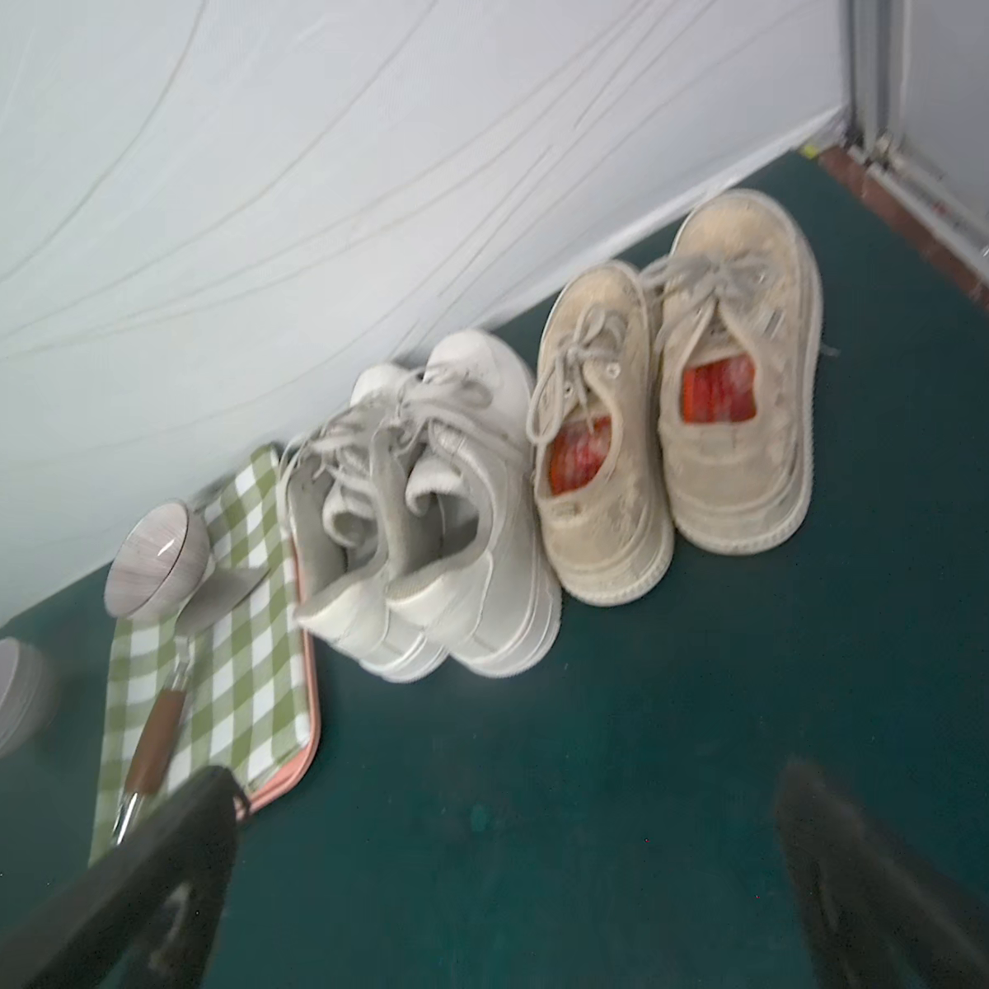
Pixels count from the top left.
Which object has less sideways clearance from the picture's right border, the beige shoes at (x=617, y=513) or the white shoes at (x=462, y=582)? the beige shoes
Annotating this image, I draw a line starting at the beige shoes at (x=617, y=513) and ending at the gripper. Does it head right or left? left
